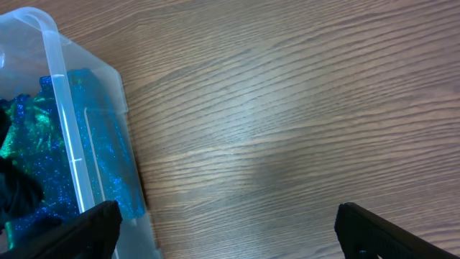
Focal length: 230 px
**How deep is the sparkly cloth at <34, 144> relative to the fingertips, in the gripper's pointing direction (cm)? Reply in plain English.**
The along-axis distance from the fingertips to the sparkly cloth at <34, 144> works out to 18.7 cm.

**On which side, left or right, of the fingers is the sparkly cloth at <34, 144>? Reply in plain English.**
Relative to my fingers, the sparkly cloth at <34, 144> is on my left.

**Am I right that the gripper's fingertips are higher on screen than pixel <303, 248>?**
Yes.

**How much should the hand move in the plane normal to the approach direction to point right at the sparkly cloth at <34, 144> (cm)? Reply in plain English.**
To line the gripper up with the sparkly cloth at <34, 144> in its own frame, it should move 24.9 cm to the left and 7.1 cm down.

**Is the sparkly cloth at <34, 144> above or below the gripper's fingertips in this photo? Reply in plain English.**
The sparkly cloth at <34, 144> appears above the gripper's fingertips in the photo.

